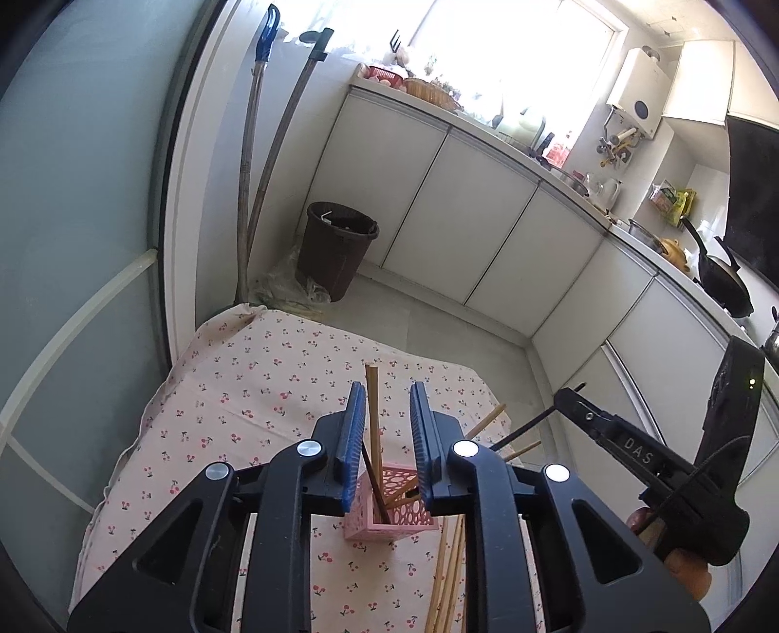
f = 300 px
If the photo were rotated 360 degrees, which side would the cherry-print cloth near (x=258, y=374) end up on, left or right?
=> left
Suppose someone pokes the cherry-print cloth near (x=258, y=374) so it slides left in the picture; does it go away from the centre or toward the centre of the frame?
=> away from the centre
